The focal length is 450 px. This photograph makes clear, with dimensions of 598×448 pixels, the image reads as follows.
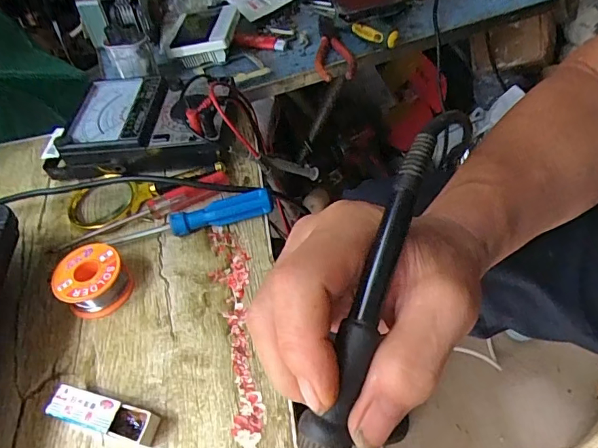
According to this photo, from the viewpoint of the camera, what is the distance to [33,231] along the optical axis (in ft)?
1.438

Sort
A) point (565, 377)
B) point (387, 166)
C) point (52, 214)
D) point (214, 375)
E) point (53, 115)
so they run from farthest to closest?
point (387, 166) > point (565, 377) > point (53, 115) > point (52, 214) > point (214, 375)

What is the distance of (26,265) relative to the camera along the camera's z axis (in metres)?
0.420

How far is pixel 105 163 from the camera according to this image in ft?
1.477

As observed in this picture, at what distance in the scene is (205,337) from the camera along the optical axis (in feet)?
1.127

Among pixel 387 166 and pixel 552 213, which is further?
pixel 387 166

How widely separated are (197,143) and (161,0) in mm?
378

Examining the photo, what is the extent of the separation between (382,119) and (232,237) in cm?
64.6

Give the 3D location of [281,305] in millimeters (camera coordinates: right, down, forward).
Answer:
(-6, 30, 170)

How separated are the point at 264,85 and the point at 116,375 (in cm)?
38.3

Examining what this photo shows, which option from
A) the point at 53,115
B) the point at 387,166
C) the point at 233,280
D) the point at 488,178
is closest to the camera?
the point at 488,178

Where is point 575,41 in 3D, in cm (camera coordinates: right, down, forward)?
(53.4, -35.2, 87.7)

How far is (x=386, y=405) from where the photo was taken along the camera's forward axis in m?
0.171

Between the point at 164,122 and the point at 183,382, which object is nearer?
the point at 183,382

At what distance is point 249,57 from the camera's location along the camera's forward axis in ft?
2.001

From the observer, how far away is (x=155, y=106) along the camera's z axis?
46.8 cm

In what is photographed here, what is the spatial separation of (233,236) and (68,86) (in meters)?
0.362

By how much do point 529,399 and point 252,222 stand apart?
0.604 m

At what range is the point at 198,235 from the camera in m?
0.406

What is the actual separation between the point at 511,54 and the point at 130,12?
2.203 feet

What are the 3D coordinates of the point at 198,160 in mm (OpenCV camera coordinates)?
(-100, -63, 453)

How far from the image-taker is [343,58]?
59.4 cm

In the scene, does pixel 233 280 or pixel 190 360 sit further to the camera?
pixel 233 280
